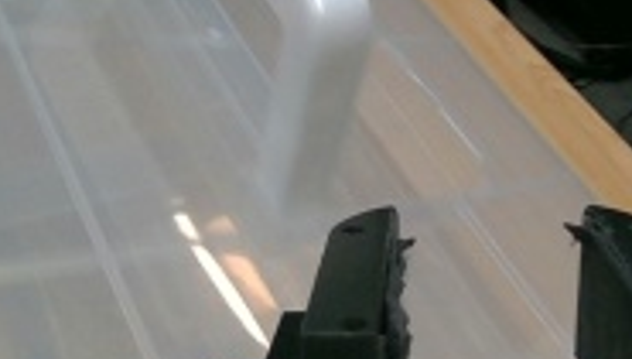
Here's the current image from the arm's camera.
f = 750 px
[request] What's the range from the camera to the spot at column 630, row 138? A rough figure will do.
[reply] 60 inches.
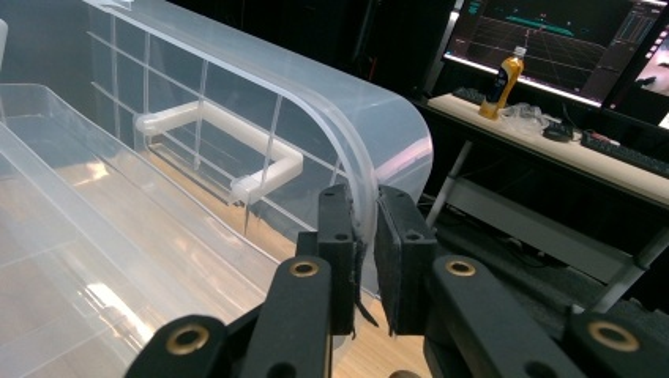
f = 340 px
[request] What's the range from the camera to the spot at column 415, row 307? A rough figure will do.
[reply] 3 inches.
